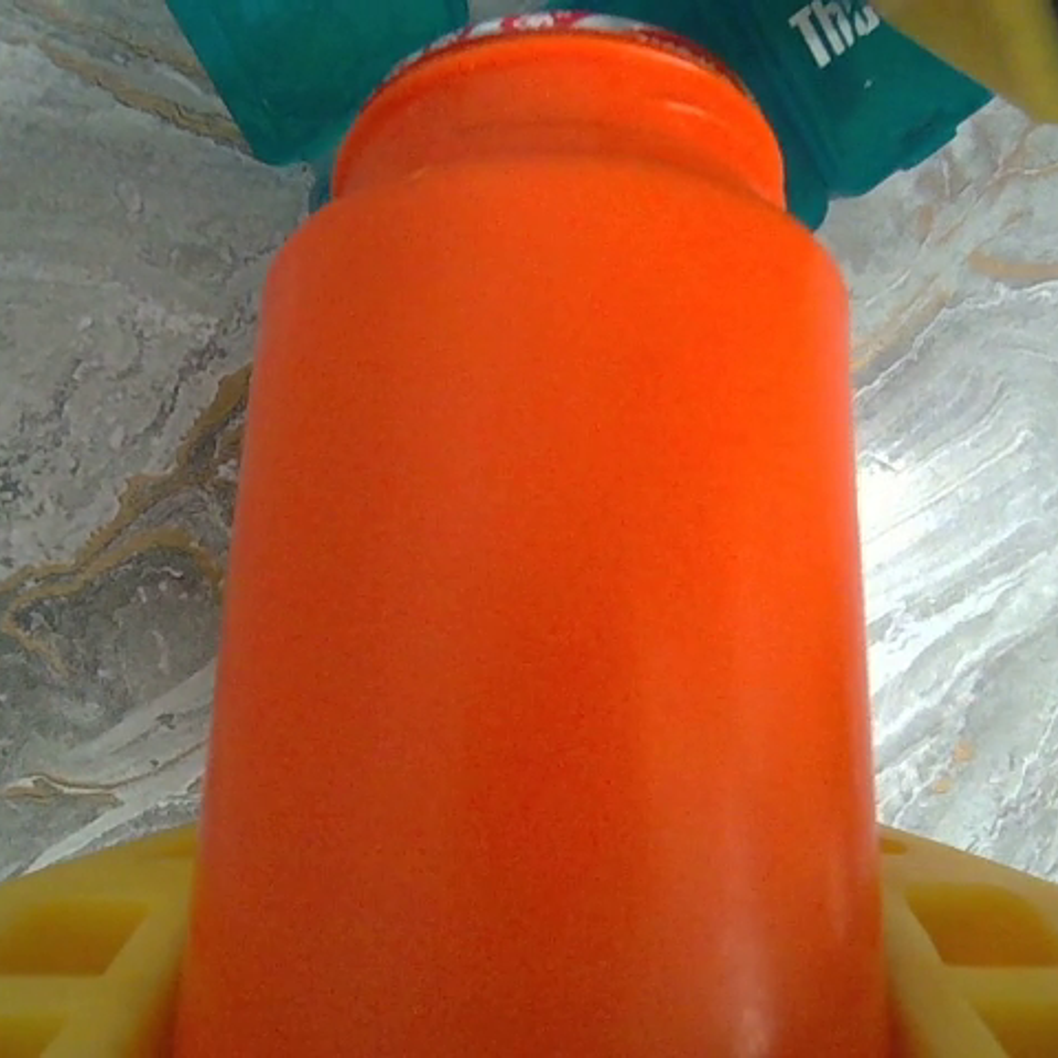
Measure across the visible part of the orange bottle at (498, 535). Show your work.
Physical size ≈ 4.7 cm
Endpoints: (236, 535), (858, 535)
Size in the image = 858 − 236 = 622 px
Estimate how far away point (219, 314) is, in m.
0.118
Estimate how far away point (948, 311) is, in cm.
14.2
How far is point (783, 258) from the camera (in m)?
0.063
